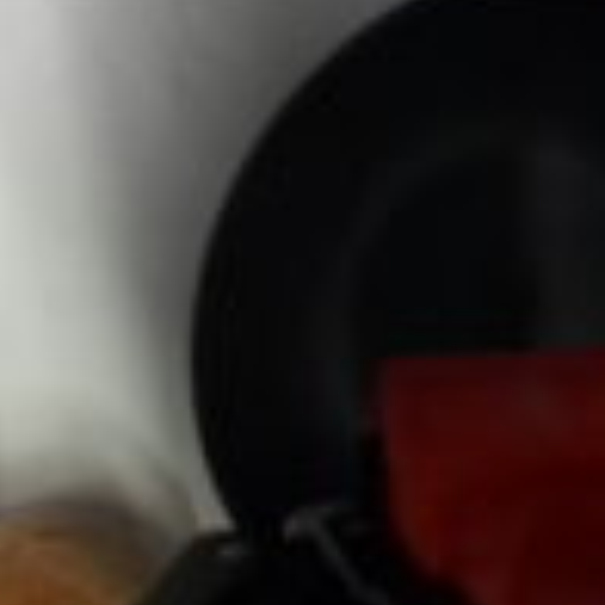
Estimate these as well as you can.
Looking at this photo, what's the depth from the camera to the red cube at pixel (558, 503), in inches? 4.5 inches.
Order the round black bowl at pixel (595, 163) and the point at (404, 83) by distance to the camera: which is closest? The point at (404, 83).
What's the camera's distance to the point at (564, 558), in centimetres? 11.5 centimetres.
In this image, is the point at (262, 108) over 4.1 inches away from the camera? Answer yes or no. Yes.
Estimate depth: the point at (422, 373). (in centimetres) 14.7 centimetres.
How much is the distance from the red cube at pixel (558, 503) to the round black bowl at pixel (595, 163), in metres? 0.116 metres.
